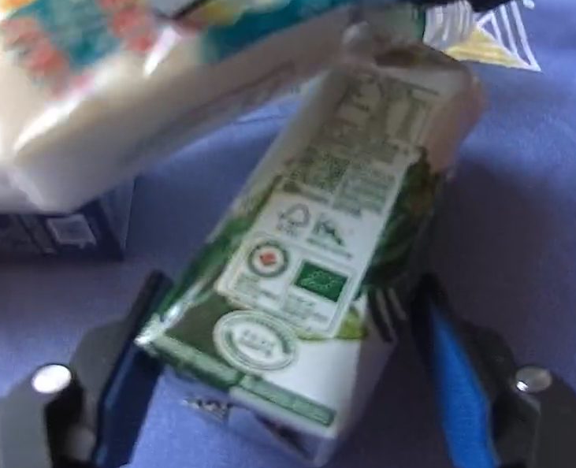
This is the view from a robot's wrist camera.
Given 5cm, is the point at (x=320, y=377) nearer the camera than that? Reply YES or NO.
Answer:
NO
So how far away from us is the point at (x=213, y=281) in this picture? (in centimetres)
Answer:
9.5cm
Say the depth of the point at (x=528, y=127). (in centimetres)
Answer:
18.5cm
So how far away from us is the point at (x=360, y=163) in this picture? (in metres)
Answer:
0.108m
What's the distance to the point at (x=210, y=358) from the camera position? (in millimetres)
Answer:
88mm
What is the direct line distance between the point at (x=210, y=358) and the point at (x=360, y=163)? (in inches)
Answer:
2.1in
